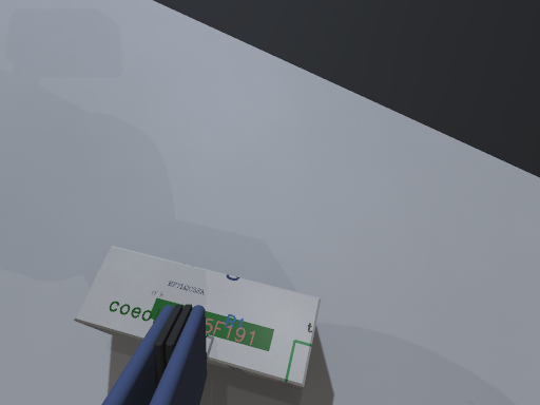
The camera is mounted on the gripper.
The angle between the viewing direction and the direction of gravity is 29 deg.
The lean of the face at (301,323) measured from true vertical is 90 deg.
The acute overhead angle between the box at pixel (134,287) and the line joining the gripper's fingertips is 15 deg.
